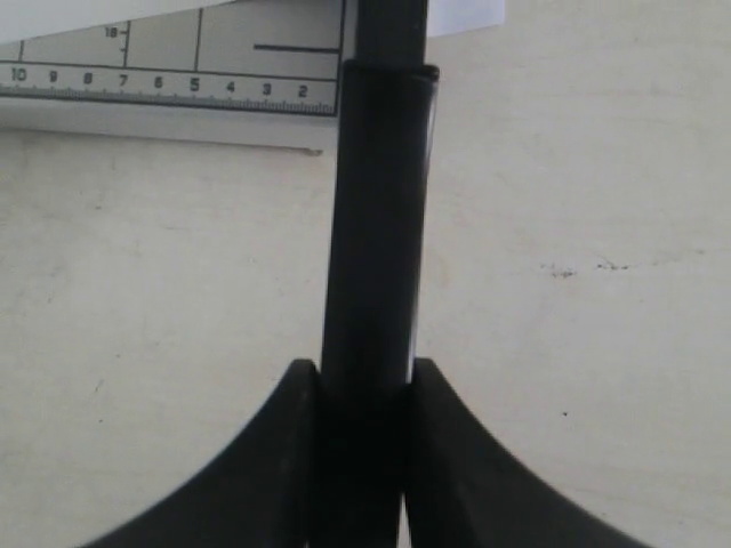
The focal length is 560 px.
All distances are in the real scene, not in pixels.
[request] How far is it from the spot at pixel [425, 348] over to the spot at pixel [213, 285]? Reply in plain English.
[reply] 7.5 centimeters or so.
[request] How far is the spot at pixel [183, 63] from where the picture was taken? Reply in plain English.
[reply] I'd estimate 15.9 centimeters.
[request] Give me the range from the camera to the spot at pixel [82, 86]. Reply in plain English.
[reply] Looks like 16.1 centimeters.
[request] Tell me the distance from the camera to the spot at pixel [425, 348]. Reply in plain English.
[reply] Somewhere near 18.9 centimeters.
